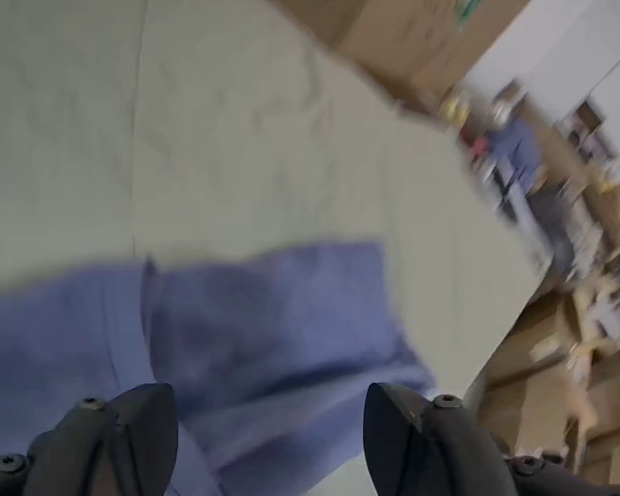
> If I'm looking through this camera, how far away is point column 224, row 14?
The camera is 18.4 in from point column 224, row 14.
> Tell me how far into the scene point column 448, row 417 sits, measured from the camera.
I'd say 3.1 in.
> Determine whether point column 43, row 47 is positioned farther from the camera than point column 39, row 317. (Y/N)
Y.
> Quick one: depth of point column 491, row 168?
The camera is 26.5 in from point column 491, row 168.
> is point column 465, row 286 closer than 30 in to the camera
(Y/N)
Y.
